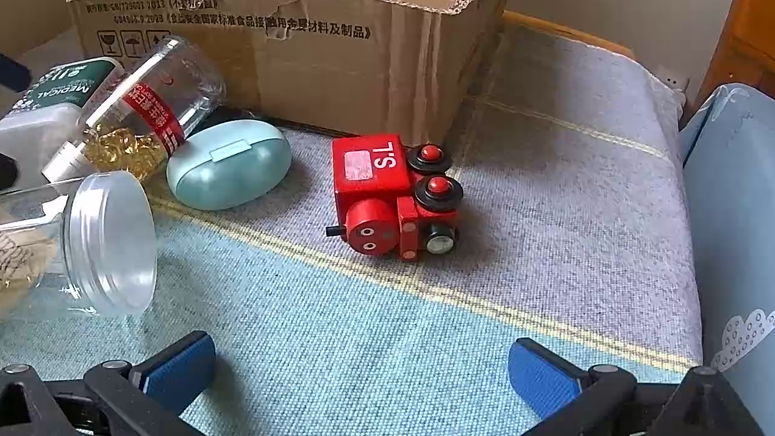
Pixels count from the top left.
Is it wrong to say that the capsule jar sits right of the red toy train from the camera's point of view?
yes
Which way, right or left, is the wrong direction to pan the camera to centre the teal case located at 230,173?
right
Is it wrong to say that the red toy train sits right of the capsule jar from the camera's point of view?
no
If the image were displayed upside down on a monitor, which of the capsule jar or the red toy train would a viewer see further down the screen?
the capsule jar
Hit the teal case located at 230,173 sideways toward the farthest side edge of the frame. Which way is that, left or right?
right
